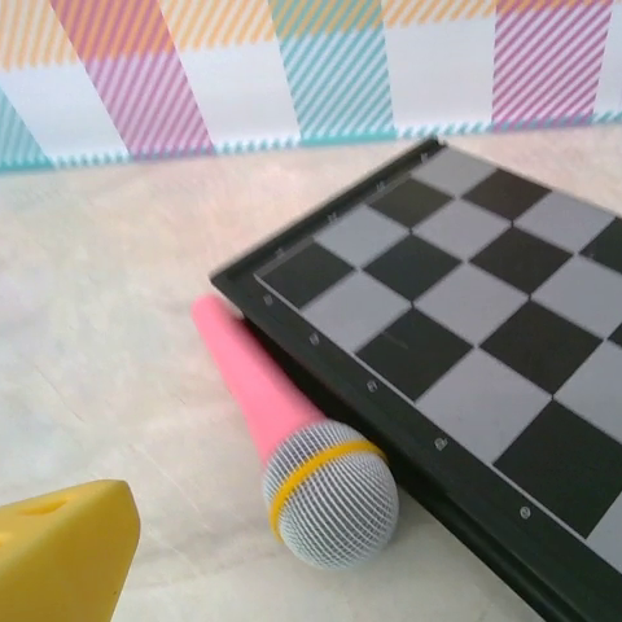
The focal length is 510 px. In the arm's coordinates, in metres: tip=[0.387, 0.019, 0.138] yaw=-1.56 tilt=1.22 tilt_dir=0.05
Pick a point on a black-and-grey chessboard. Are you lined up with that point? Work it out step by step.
Black-and-grey chessboard: pixel (530, 311)
Where the gripper would land if lowered vertically: below the picture
Error right in the picture ≈ 0.058 m
Error up in the picture ≈ 0.126 m
Picture right, in the arm's axes = (cos(yaw), sin(yaw)) = (cos(-1.56), sin(-1.56)) = (0.011, -1.000)
Picture up, in the arm's axes = (-sin(yaw), cos(yaw)) = (1.000, 0.011)
Move = error right × picture right + error up × picture up = 0.058 × (0.011, -1.000) + 0.126 × (1.000, 0.011) = (0.127, -0.057) m
Target = tip + move = (0.387, 0.019) + (0.127, -0.057) = (0.514, -0.038) m
Length of the move = √(0.127² + (-0.057)²) = 0.139 m
Lined up (within 0.02 m)? 0.139 ≥ 0.02, so no
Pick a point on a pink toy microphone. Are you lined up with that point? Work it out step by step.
Pink toy microphone: pixel (284, 434)
Where the gripper would land if lowered vertically: below the picture
Error right in the picture ≈ -0.052 m
Error up in the picture ≈ 0.071 m
Picture right, in the arm's axes = (cos(yaw), sin(yaw)) = (cos(-1.56), sin(-1.56)) = (0.011, -1.000)
Picture up, in the arm's axes = (-sin(yaw), cos(yaw)) = (1.000, 0.011)
Move = error right × picture right + error up × picture up = -0.052 × (0.011, -1.000) + 0.071 × (1.000, 0.011) = (0.070, 0.053) m
Target = tip + move = (0.387, 0.019) + (0.070, 0.053) = (0.457, 0.072) m
Length of the move = √(0.070² + 0.053²) = 0.088 m
Lined up (within 0.02 m)? 0.088 ≥ 0.02, so no
